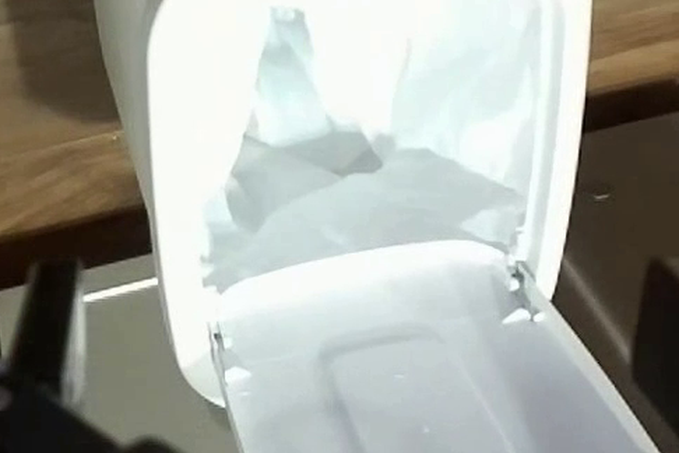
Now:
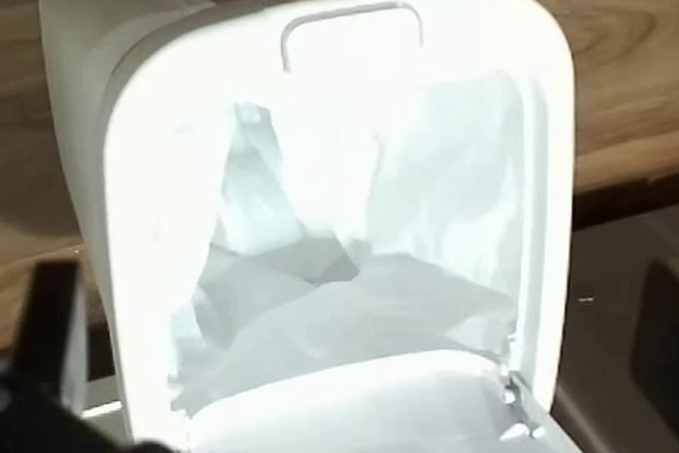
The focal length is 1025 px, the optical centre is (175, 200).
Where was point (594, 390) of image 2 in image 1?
[601, 282]
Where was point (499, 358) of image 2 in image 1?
[507, 249]
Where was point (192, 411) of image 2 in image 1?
[221, 288]
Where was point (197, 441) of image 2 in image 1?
[226, 315]
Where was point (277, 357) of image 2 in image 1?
[301, 242]
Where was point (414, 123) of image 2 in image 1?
[440, 26]
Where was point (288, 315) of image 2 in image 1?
[313, 203]
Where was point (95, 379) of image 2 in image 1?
[130, 258]
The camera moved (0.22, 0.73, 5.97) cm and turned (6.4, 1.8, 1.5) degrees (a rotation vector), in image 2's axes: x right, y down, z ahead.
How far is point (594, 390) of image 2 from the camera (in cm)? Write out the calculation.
In image 1: (601, 282)
Lens distortion: small
With the camera's turn undone = (601, 282) rotated by (-6.4, -1.8, -1.5) degrees = (573, 386)
Shift in x = 573 - 594 = -21 px
Pixels from centre = 573 - 175 = 398 px
Depth = (focal length * move right - pixels from centre * move ahead) / shift = (1025 * 0.22 - 398 * 5.97) / (-21) = (225.5 - 2376.06) / (-21) = -2150.56 / (-21) = 102.4 cm
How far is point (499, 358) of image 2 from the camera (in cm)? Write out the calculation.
In image 1: (507, 249)
Lens distortion: small
With the camera's turn undone = (507, 249) rotated by (-6.4, -1.8, -1.5) degrees = (478, 355)
Shift in x = 478 - 499 = -21 px
Pixels from centre = 478 - 175 = 303 px
Depth = (focal length * move right - pixels from centre * move ahead) / shift = (1025 * 0.22 - 303 * 5.97) / (-21) = (225.5 - 1808.91) / (-21) = -1583.41 / (-21) = 75.4 cm
